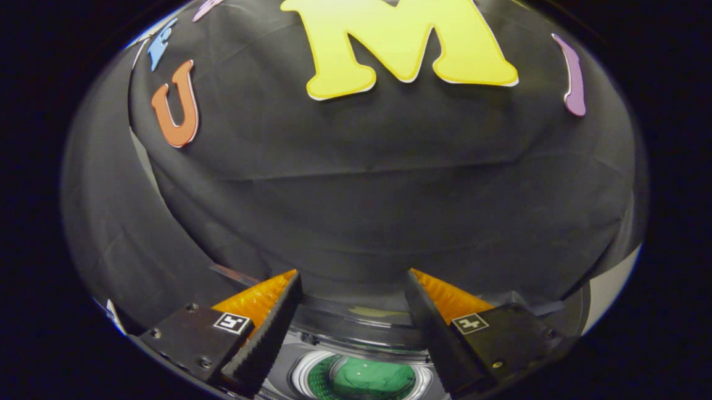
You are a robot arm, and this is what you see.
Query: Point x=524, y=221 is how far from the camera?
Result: 0.400 m, roughly.
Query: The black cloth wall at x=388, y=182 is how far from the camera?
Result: 0.413 m, roughly.
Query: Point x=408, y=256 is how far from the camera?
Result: 0.551 m, roughly.
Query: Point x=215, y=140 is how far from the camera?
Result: 0.416 m, roughly.
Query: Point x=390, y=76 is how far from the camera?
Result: 0.267 m, roughly.
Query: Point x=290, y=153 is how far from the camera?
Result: 0.406 m, roughly.
